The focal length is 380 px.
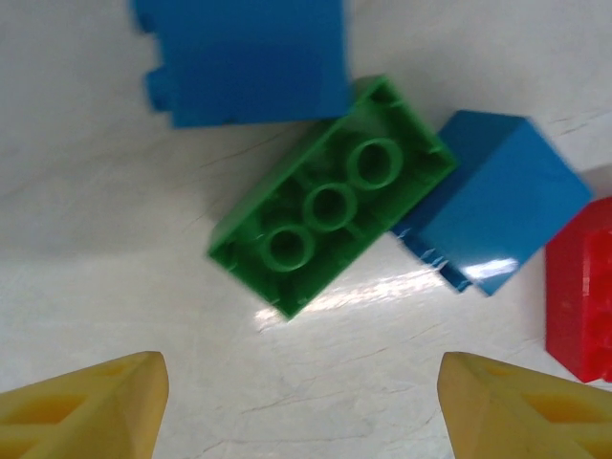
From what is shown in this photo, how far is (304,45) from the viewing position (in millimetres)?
76

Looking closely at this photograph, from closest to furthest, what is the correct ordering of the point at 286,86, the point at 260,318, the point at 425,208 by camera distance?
the point at 286,86 → the point at 425,208 → the point at 260,318

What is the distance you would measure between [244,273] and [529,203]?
7.7 cm

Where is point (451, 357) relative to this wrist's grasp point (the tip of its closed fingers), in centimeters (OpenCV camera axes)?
(3.4, -0.6, -0.7)

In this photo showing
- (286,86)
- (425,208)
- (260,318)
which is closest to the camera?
(286,86)

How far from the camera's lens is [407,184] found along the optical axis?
0.10 m

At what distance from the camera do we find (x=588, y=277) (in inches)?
4.93

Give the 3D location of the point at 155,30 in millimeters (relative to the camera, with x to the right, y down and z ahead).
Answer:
(-28, -39, 72)

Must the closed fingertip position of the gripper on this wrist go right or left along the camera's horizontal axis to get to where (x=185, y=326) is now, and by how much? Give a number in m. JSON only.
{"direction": "left", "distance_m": 0.041}

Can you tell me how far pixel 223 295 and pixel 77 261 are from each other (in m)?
0.05

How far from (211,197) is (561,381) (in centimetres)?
9.8

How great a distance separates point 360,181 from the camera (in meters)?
0.10

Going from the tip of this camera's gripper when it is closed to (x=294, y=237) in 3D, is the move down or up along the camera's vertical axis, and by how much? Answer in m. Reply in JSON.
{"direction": "up", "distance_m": 0.033}

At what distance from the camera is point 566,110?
12.1 cm

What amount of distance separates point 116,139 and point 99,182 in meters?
0.01

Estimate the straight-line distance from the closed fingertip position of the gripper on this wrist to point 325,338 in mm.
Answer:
48

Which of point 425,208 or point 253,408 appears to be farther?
point 253,408

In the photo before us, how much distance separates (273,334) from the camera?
136 millimetres

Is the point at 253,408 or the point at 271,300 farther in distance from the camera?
the point at 253,408

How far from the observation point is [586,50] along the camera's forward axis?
11.5cm

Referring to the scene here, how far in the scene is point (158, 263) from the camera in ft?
0.40

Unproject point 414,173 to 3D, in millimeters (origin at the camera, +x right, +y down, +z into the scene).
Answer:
(31, -15, 101)

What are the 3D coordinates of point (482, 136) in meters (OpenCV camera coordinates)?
(0.048, -0.025, 0.098)

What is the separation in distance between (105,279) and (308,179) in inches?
2.93

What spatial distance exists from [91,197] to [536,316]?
0.17m

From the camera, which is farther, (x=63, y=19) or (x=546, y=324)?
(x=546, y=324)

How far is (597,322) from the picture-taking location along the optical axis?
0.13m
